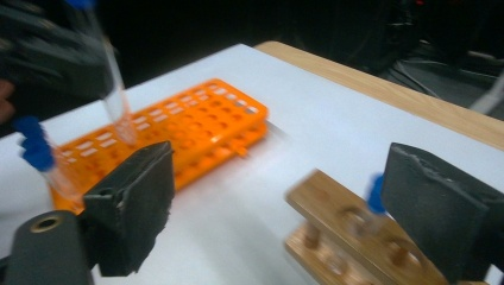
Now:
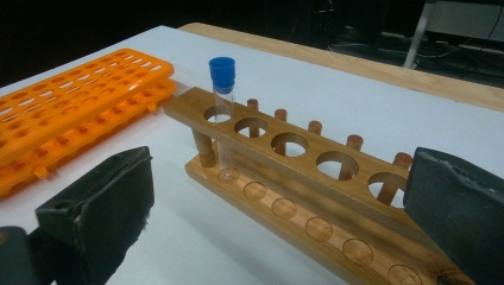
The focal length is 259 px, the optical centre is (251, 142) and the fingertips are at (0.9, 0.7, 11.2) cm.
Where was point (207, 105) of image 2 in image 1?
[337, 203]
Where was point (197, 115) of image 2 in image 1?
[329, 218]
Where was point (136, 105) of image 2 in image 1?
[227, 148]
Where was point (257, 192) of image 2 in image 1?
out of view
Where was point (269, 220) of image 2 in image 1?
out of view
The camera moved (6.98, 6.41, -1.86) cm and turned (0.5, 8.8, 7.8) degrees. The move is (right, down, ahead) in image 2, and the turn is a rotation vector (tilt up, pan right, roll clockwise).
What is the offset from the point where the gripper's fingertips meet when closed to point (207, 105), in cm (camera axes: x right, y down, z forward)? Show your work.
Match in image 1: (337, 203)
Lens distortion: small
Corrected for the turn = (337, 203) rotated by (-0.5, -8.8, -7.8) degrees = (302, 194)
Shift in x = 302 - 207 = 95 px
Pixels from centre = 302 - 251 = 51 px
Depth = (focal length × move right - pixels from centre × move ahead) / shift = (259 × 6.98 - 51 × (-1.86)) / 95 = (1807.82 - (-94.86)) / 95 = 1902.68 / 95 = 20.0 cm
Right of the camera = (x - centre x) × depth / focal length = (207 - 251) × 20.0 / 259 = -3.4 cm
Down from the camera = (y - centre y) × depth / focal length = (105 - 142) × 20.0 / 259 = -2.9 cm
Offset = (right, down, depth) - fingertips = (-3.4, -2.9, 20.0) - (0.9, 0.7, 11.2) = (-4.3, -3.6, 8.8) cm
Between the fingers? no
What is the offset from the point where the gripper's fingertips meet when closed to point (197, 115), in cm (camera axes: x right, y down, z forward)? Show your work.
Match in image 1: (329, 218)
Lens distortion: small
Corrected for the turn = (329, 218) rotated by (-0.5, -8.8, -7.8) degrees = (297, 209)
Shift in x = 297 - 197 = 100 px
Pixels from centre = 297 - 251 = 46 px
Depth = (focal length × move right - pixels from centre × move ahead) / shift = (259 × 6.98 - 46 × (-1.86)) / 100 = (1807.82 - (-85.56)) / 100 = 1893.38 / 100 = 18.9 cm
Right of the camera = (x - centre x) × depth / focal length = (197 - 251) × 18.9 / 259 = -3.9 cm
Down from the camera = (y - centre y) × depth / focal length = (115 - 142) × 18.9 / 259 = -2.0 cm
Offset = (right, down, depth) - fingertips = (-3.9, -2.0, 18.9) - (0.9, 0.7, 11.2) = (-4.8, -2.7, 7.7) cm
Between the fingers? no
